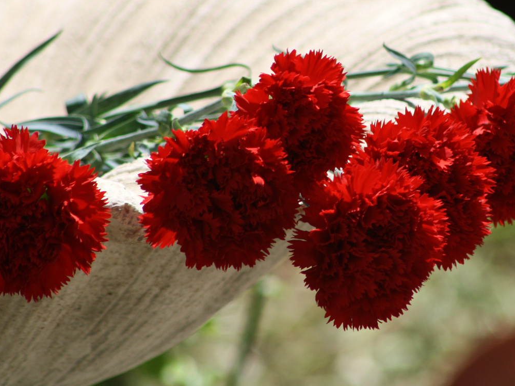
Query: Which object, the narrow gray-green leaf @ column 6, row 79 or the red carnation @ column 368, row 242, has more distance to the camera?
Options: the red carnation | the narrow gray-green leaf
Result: the narrow gray-green leaf
